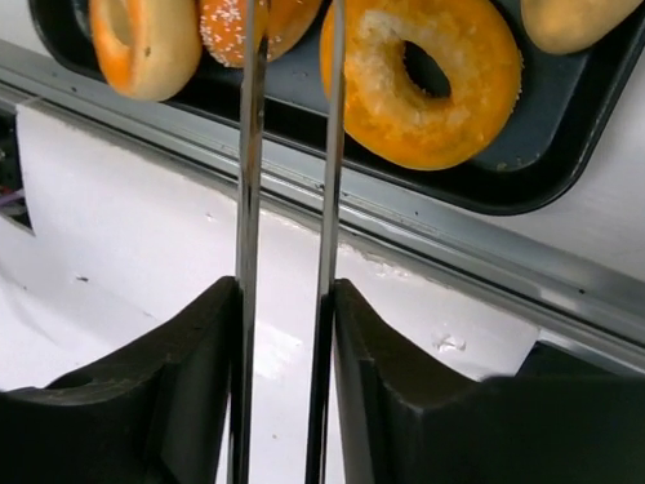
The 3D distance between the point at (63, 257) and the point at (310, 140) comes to 29.3 cm.
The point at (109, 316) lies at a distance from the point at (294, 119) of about 28.8 cm.
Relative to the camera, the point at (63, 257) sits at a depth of 44.8 cm.
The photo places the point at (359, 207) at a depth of 31.1 cm.
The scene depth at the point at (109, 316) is 46.2 cm.
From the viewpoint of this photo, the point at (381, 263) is 30.7 cm away.
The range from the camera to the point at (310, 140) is 27.7 cm.
